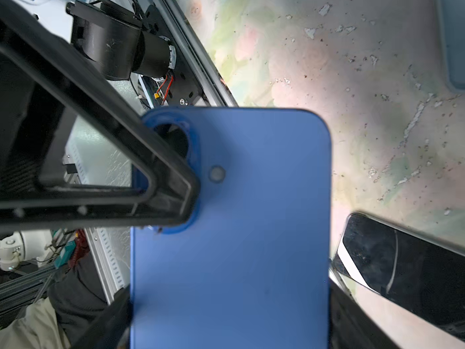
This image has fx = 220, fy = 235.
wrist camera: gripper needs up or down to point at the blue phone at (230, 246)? up
